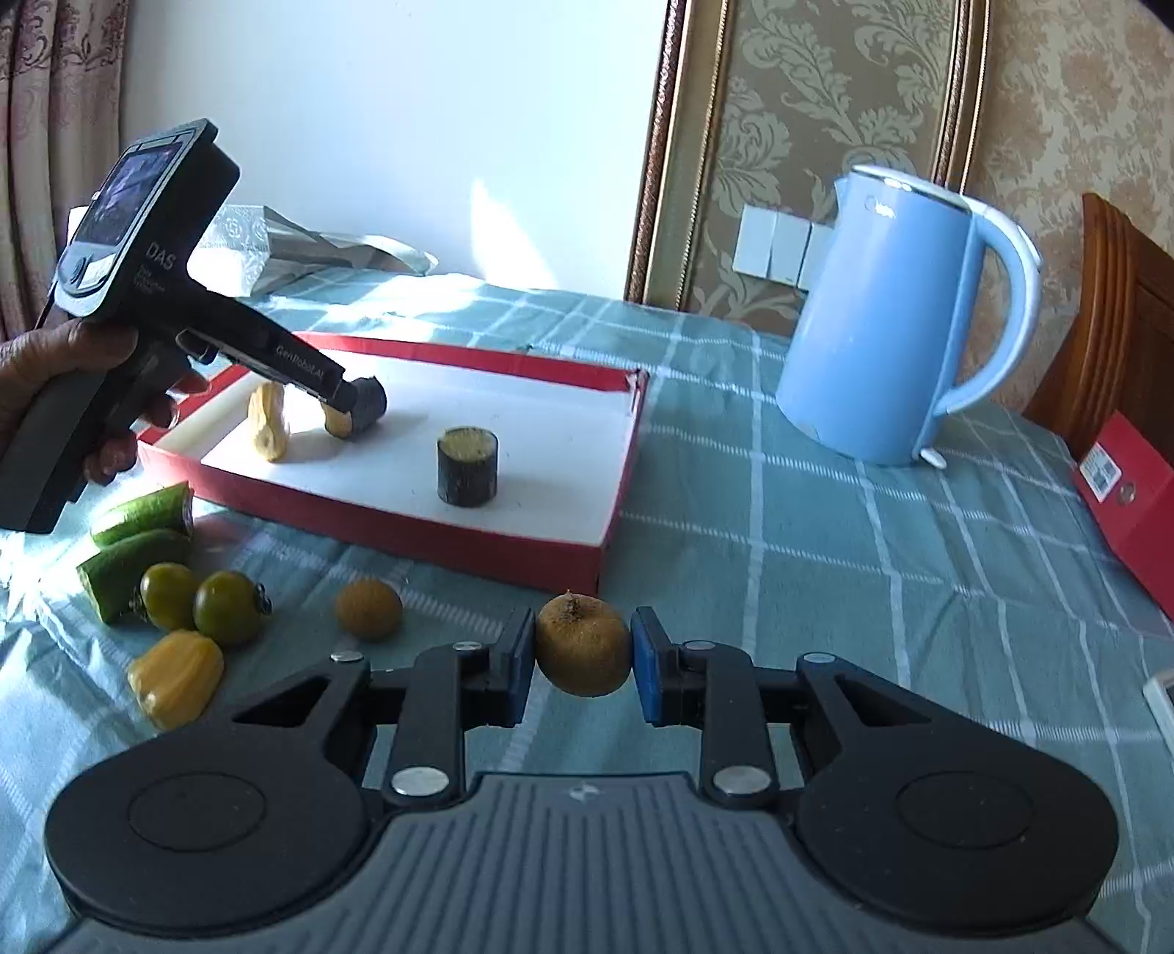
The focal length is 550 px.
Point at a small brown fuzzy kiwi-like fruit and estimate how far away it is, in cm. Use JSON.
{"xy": [582, 654], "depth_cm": 12.4}
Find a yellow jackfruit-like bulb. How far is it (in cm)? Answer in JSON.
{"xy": [177, 679], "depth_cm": 17.0}
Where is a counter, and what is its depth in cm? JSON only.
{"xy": [844, 573], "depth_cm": 29.8}
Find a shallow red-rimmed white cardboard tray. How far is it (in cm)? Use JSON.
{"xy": [412, 540], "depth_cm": 26.3}
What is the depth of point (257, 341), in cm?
20.4
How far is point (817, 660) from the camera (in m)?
0.088
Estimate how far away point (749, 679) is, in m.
0.083
